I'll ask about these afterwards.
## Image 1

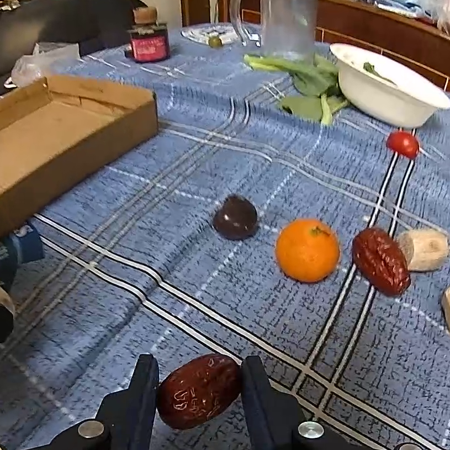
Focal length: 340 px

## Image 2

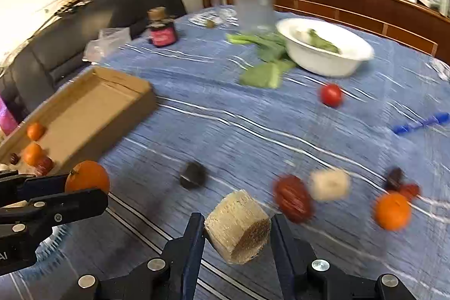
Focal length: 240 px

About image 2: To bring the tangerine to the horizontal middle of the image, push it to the left.
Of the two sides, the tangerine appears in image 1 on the right.
